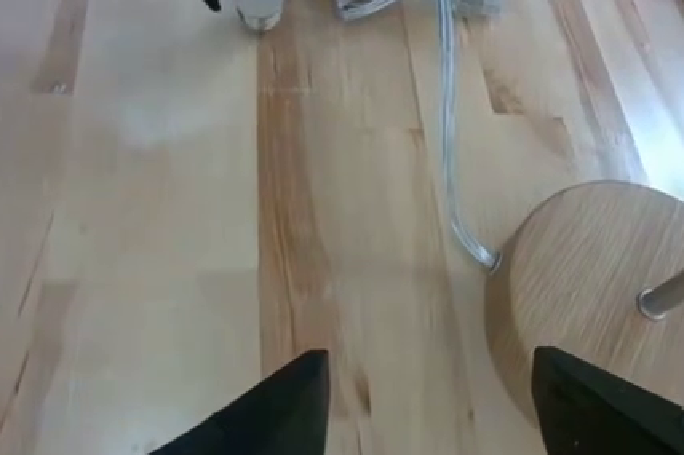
Question: How big is the sideways gap from the hand to the disc at x=632, y=316, and which way? Reply in plain English.
Answer: For the disc at x=632, y=316: 9.5 cm to the right.

Question: From the camera, how far is the disc at x=632, y=316? Reply in plain English.
Answer: That's 23.4 cm.

